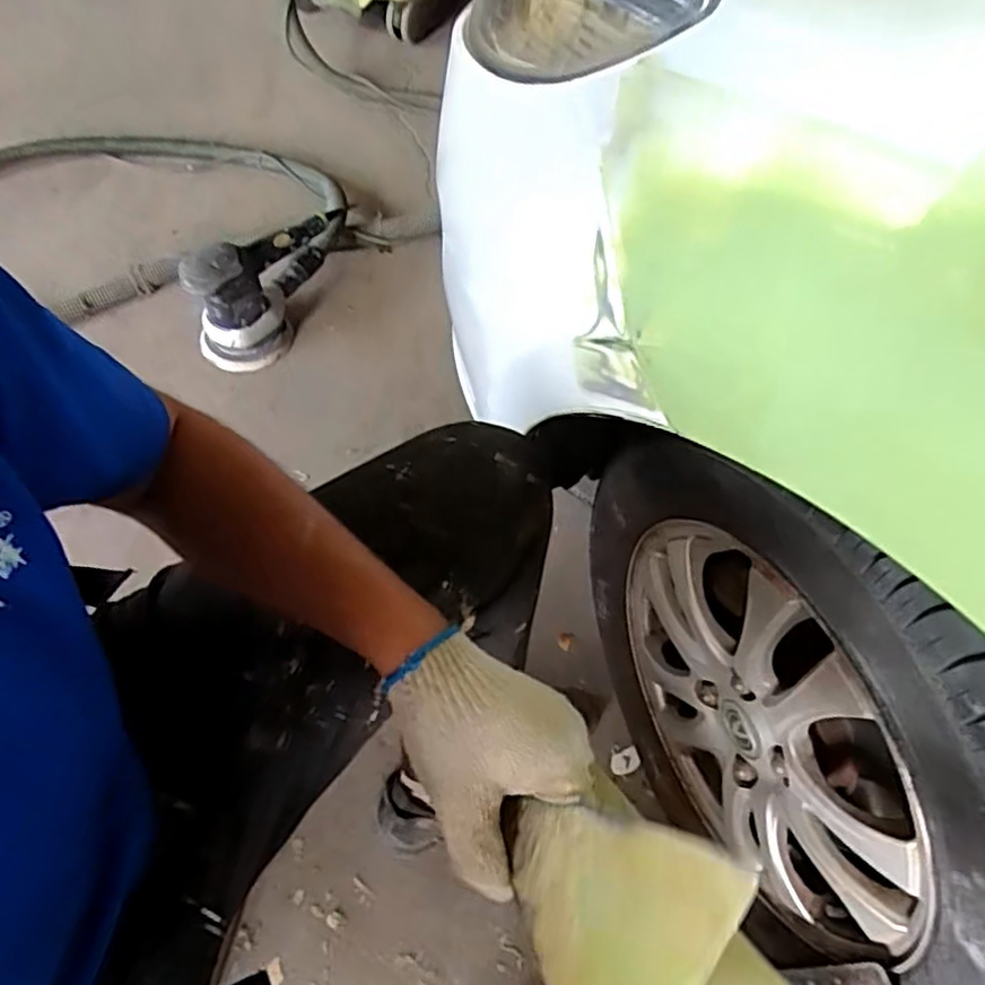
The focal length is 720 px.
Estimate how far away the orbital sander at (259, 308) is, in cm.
114.7
